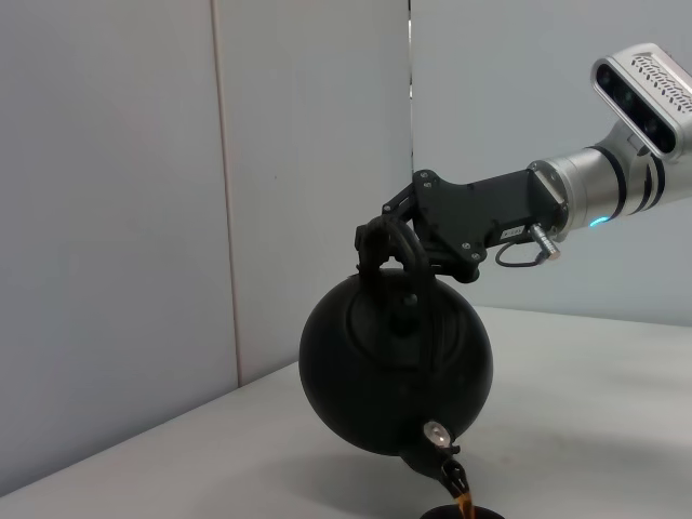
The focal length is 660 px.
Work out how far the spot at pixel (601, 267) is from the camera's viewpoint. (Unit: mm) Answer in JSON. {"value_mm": 866}
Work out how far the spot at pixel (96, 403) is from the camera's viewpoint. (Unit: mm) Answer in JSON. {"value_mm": 542}
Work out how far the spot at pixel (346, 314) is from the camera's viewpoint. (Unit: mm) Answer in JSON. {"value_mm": 403}
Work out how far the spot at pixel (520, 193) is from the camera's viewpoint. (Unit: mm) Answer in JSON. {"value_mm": 449}
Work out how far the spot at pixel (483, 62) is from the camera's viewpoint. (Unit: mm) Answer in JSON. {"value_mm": 900}
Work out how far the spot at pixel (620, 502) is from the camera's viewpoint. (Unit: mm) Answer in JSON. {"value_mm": 425}
